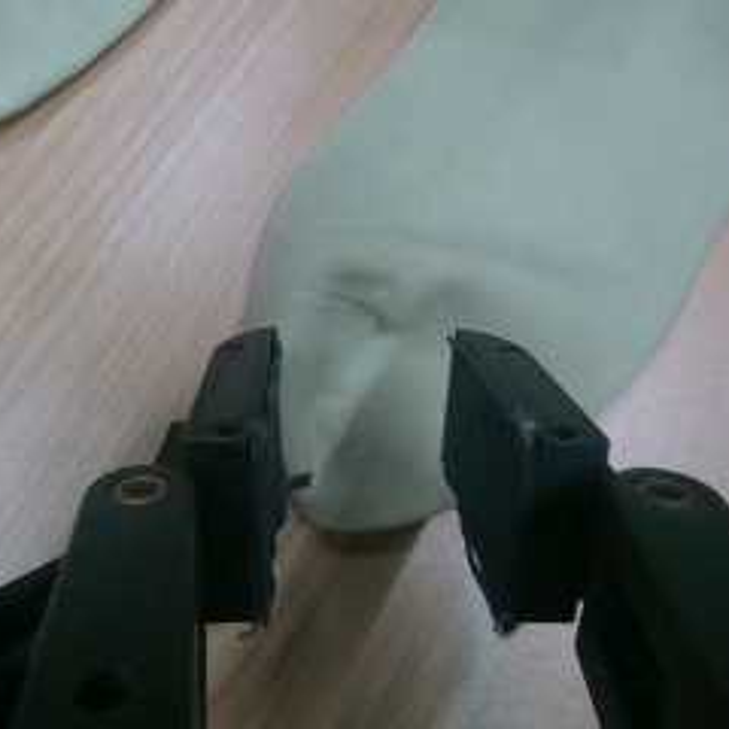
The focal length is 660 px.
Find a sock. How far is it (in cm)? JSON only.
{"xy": [505, 205], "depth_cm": 13.3}
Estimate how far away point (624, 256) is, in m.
0.131
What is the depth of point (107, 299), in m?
0.127
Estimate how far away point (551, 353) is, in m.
0.123
